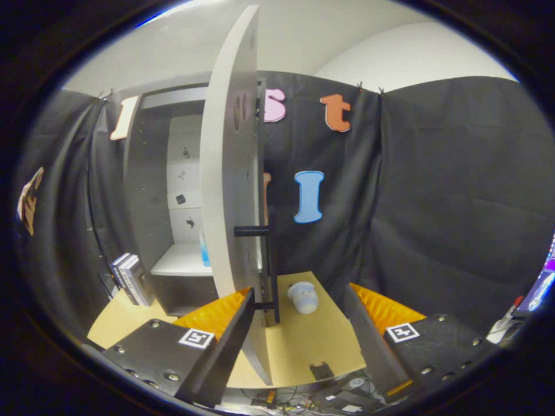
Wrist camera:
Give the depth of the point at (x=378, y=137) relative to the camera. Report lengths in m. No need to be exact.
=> Relative to the camera, the point at (x=378, y=137) sits at a depth of 0.99 meters.
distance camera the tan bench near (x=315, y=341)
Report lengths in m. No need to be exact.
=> From where the picture was taken, the tan bench near (x=315, y=341) is about 0.50 meters away.
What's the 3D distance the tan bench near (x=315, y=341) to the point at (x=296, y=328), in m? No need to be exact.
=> The Euclidean distance from the tan bench near (x=315, y=341) to the point at (x=296, y=328) measures 0.10 meters.
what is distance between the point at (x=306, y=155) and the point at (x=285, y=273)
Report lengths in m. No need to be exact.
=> The vector from the point at (x=306, y=155) to the point at (x=285, y=273) has a length of 0.85 meters.
